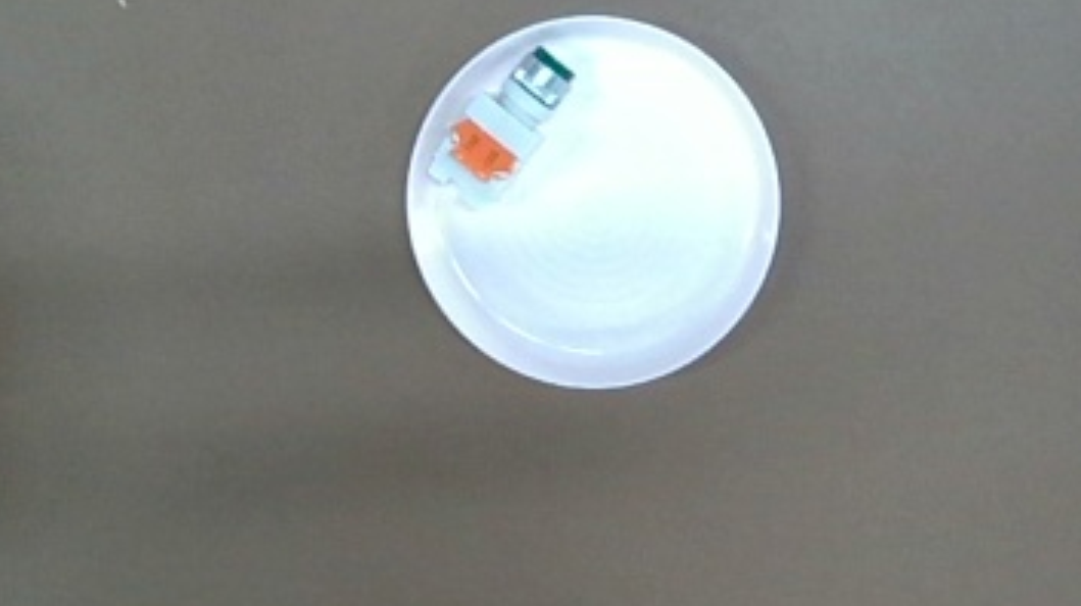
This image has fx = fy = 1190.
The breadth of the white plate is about 18.5 centimetres.
